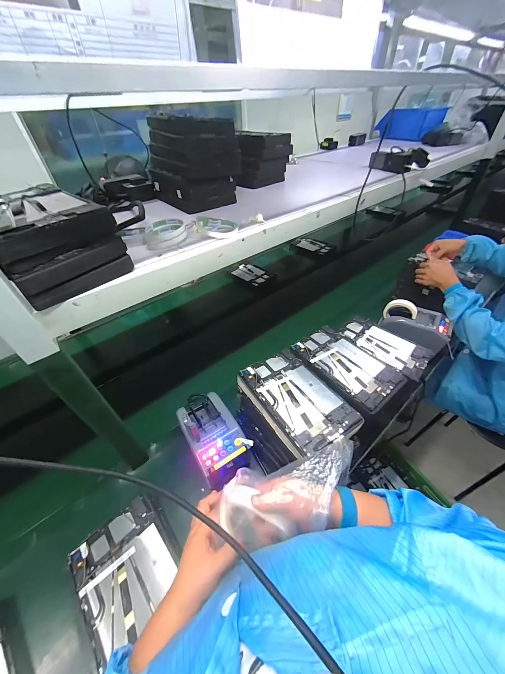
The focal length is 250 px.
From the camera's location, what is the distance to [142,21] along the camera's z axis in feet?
0.78

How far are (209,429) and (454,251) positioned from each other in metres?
1.11

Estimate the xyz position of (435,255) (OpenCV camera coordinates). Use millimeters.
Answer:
(687, -307, 926)

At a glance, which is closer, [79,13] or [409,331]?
[79,13]

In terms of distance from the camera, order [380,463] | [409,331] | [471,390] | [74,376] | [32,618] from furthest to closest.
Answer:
[380,463] > [471,390] > [409,331] > [32,618] > [74,376]

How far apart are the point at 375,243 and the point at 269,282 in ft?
3.11

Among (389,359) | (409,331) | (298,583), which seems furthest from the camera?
(409,331)

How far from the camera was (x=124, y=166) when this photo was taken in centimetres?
106.9

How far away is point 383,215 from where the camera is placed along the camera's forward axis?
206.9 cm

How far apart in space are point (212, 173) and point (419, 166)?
0.82 metres

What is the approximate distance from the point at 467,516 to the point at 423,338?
0.62 metres

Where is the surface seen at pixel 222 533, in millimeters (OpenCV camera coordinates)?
(-24, 158, 198)

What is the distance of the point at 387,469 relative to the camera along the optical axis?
1141 millimetres

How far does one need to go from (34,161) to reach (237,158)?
172.7 cm

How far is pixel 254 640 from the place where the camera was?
7.54 inches

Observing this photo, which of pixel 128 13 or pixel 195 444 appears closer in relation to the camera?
pixel 128 13

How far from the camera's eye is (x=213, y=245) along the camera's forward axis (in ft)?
1.63

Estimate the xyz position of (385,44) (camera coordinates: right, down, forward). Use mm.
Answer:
(763, -1680, 1415)

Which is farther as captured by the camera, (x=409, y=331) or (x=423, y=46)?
(x=423, y=46)

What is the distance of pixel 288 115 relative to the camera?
50.71 inches

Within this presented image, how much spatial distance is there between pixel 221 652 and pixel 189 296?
126.5 centimetres

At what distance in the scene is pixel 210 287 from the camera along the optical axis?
130.3 cm

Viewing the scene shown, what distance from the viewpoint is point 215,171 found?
2.004ft
